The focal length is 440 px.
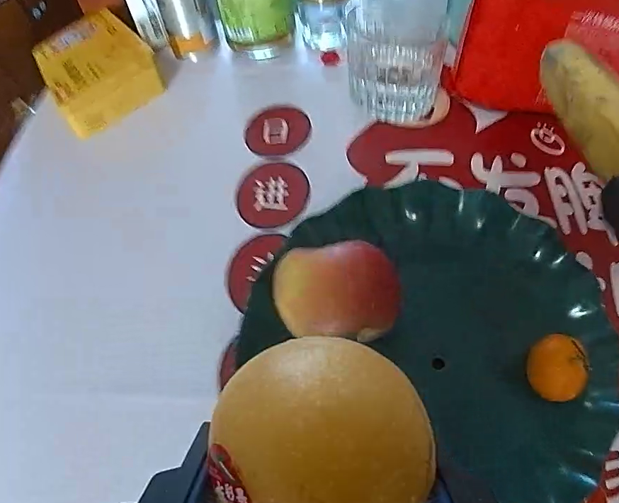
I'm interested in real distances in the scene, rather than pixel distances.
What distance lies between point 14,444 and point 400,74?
40.3 cm

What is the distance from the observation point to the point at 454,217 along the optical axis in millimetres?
279

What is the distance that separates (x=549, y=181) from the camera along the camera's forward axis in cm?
32.0

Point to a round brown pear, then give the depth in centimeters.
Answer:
(321, 447), 7.2 centimeters

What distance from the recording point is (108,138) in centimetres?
37.4

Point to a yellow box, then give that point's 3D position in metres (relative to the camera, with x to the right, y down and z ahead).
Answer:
[98, 71], at (-0.198, -0.180, 0.358)

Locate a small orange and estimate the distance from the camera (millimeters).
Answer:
(557,366), 211 millimeters

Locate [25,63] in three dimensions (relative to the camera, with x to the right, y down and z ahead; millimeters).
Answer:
(-990, -719, 1210)

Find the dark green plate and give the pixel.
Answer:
[484,297]

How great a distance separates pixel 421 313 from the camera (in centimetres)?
26.1

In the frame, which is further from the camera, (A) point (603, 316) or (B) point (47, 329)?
(B) point (47, 329)

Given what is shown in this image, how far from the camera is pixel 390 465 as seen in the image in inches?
2.90

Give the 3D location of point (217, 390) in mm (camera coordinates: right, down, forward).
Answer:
(-57, 84, 253)

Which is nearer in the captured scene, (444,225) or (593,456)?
(593,456)

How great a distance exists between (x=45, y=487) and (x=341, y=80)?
411 millimetres

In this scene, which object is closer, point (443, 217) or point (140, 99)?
point (443, 217)

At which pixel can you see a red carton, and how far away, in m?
[591, 22], 0.252 m

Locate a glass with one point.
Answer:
[396, 57]

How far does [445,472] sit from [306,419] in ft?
0.12

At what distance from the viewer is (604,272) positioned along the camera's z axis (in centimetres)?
27.7

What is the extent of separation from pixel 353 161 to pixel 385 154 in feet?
0.09

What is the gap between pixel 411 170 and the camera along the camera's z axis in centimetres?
32.8

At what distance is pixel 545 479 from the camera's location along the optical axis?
19.9cm
